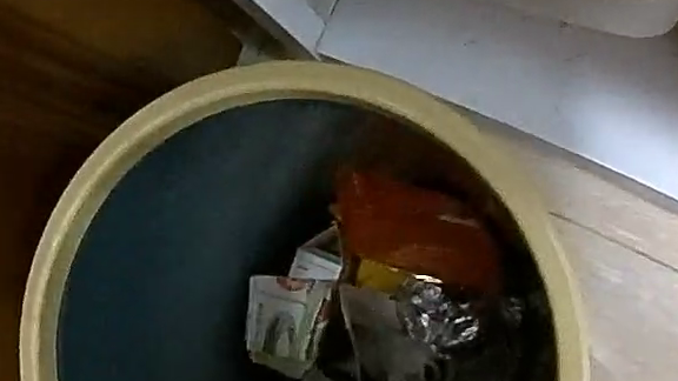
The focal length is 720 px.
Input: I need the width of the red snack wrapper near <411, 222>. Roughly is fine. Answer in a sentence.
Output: The red snack wrapper near <411, 222> is roughly 5 centimeters across.
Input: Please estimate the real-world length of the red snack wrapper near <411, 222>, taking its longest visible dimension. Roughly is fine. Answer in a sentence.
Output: The object referred to as the red snack wrapper near <411, 222> is roughly 9 centimeters long.
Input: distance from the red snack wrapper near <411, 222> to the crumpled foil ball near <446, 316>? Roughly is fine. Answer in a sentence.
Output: The Euclidean distance from the red snack wrapper near <411, 222> to the crumpled foil ball near <446, 316> measures 5 centimeters.
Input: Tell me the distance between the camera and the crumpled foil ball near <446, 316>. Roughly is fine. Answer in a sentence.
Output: Judging by eye, the crumpled foil ball near <446, 316> is 38 centimeters from the camera.
